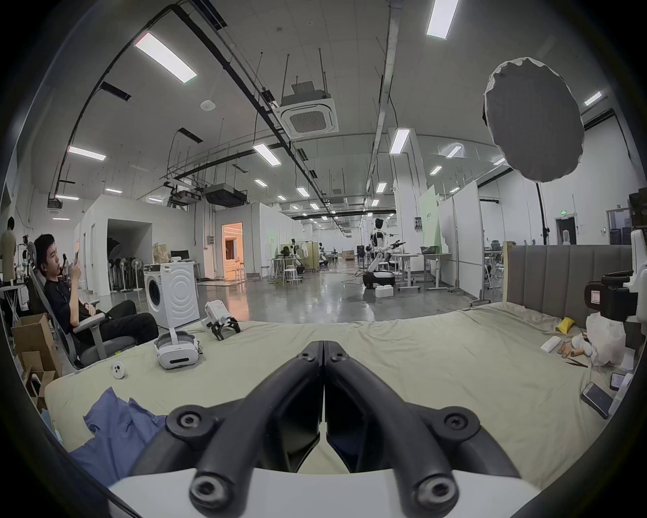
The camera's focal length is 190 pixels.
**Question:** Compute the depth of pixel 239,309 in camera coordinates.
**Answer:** Pixel 239,309 sits about 318.5 cm away.

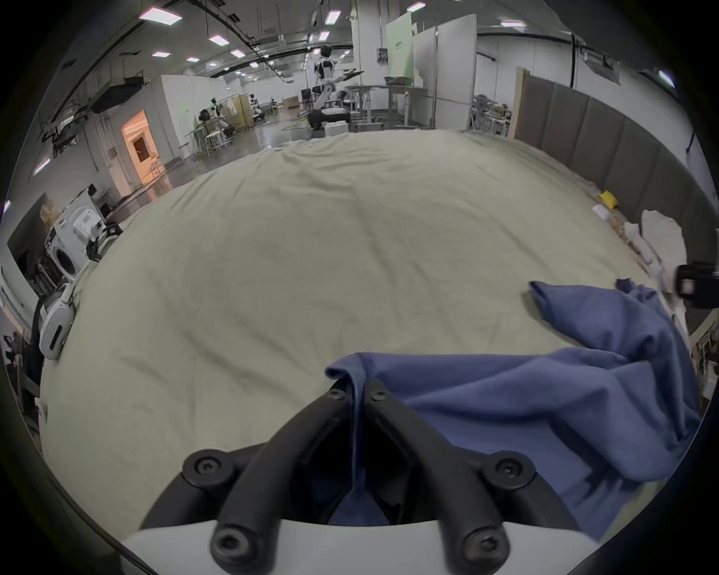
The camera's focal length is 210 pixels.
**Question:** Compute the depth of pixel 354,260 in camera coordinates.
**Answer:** Pixel 354,260 sits about 21.8 cm away.

